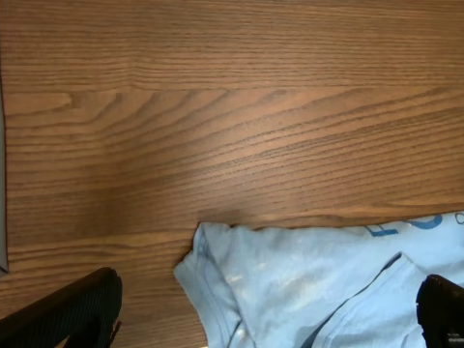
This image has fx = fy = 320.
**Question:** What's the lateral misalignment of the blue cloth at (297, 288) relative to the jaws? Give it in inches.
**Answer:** 0.9 inches right

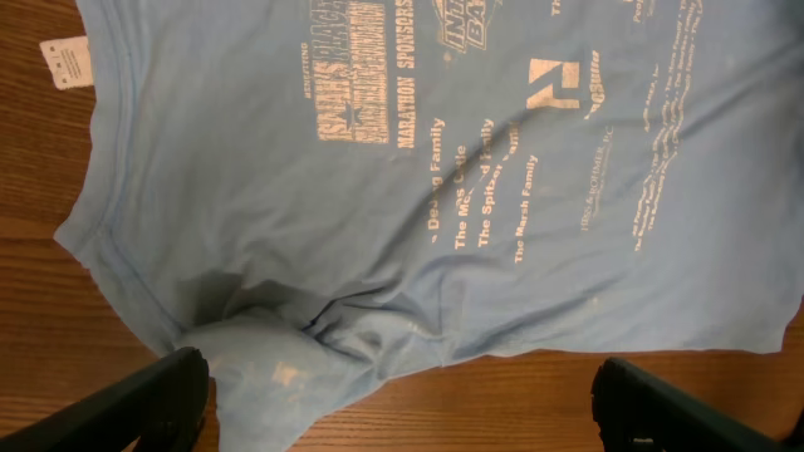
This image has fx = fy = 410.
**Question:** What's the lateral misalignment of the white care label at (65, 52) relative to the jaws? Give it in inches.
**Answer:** 7.7 inches left

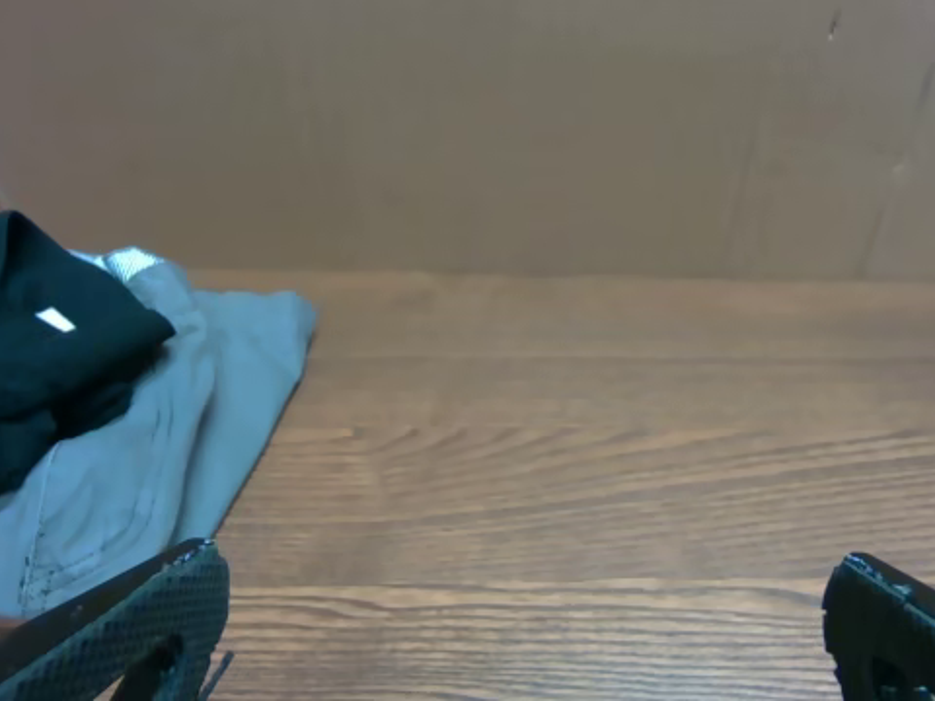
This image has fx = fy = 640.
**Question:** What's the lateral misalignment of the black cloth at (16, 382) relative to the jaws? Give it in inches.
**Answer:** 9.2 inches left

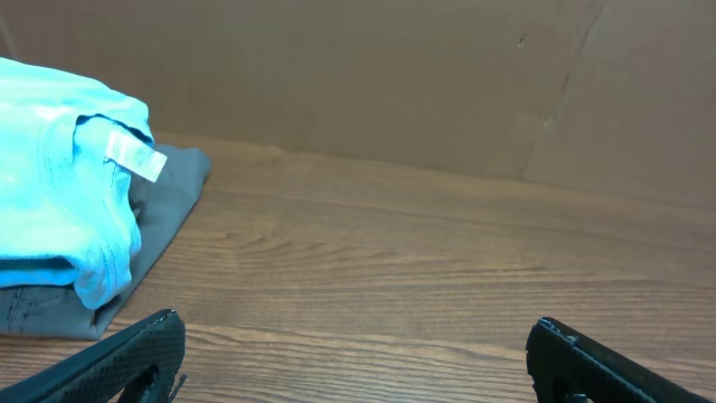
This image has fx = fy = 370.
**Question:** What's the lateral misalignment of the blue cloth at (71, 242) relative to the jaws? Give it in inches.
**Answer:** 7.2 inches left

